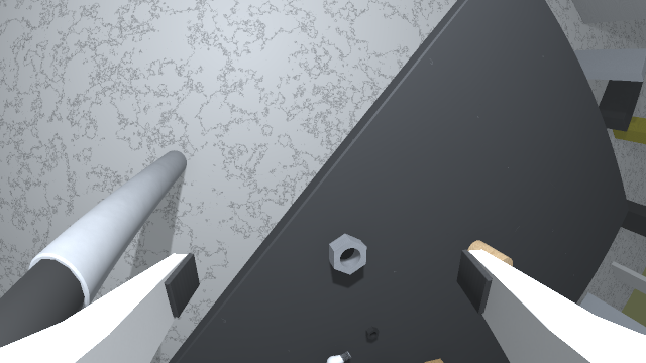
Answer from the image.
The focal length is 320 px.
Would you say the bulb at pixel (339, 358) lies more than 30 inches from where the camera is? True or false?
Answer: False.
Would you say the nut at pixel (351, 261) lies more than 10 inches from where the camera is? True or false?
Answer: True.
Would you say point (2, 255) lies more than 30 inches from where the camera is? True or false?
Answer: True.
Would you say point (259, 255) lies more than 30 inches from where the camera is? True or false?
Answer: False.
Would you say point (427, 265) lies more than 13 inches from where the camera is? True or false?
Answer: True.
